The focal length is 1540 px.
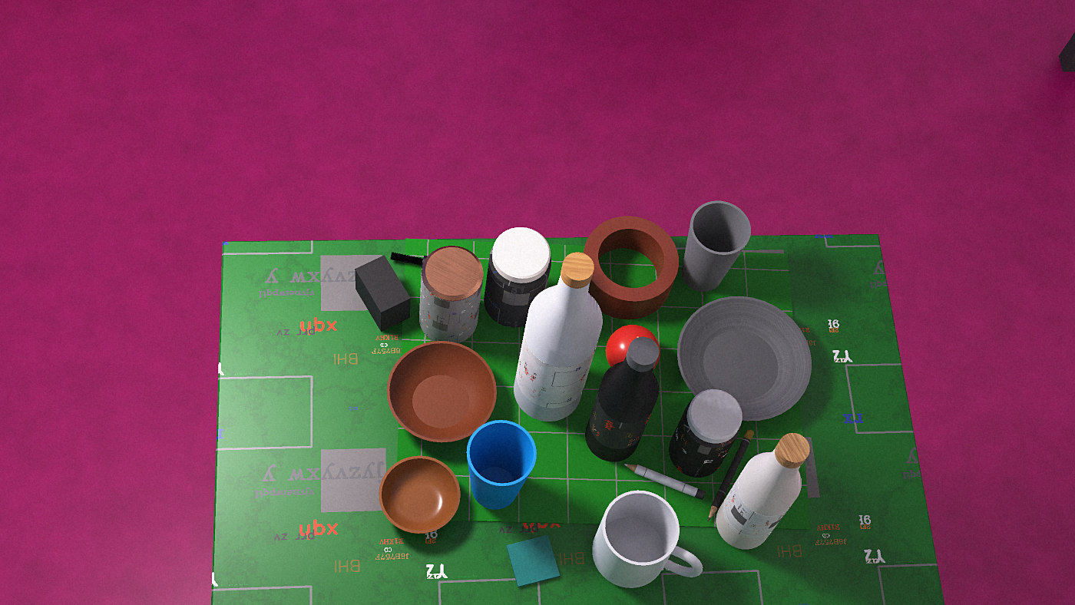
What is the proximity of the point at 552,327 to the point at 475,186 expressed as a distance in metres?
1.37

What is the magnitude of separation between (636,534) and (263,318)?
48.0 cm

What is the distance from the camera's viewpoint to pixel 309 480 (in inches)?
64.81

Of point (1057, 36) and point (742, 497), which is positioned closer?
point (742, 497)

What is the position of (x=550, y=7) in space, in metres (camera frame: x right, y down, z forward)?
(0.025, -0.587, 3.053)

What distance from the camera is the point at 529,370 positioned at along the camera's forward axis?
1606 millimetres

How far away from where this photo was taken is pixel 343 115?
289.9 centimetres

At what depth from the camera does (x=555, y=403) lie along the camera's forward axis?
1.65 metres

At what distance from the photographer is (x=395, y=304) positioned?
168.8cm

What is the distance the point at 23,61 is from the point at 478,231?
0.92 meters

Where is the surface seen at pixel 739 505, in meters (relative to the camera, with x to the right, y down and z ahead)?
(0.207, 0.207, 1.568)

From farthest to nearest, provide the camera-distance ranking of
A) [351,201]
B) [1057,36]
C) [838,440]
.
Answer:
[1057,36]
[351,201]
[838,440]

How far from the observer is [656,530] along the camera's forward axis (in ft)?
5.40

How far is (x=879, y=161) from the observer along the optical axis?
296.3cm

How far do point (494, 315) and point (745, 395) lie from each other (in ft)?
0.97

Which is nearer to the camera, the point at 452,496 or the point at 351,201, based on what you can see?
the point at 452,496

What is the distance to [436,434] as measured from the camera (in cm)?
166.7

